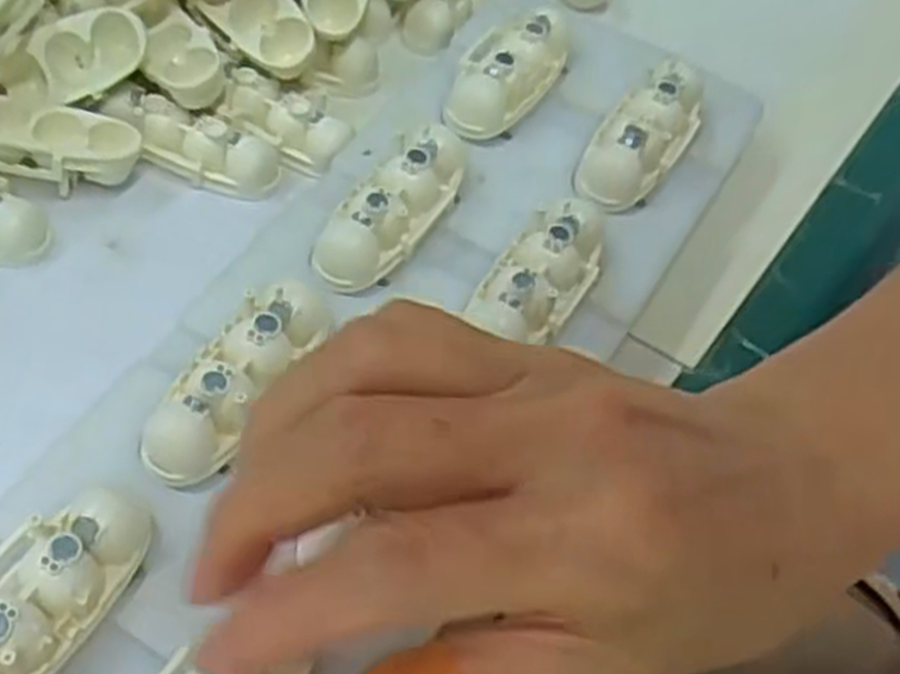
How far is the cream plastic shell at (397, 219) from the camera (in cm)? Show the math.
Endpoints: (324, 281), (463, 143)
Real size ≈ 5.5 cm
Size in the image = √((463 - 324)² + (281 - 143)²) = 196 px
Focal length ≈ 1070 px
Depth = focal length × real size / size in the image = 1070 × 5.5 / 196 = 30.0 cm
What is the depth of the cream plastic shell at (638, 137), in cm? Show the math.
Endpoints: (695, 72), (590, 201)
Real size ≈ 5.1 cm
Size in the image = √((695 - 590)² + (201 - 72)²) = 166 px
Depth = focal length × real size / size in the image = 1070 × 5.1 / 166 = 32.9 cm
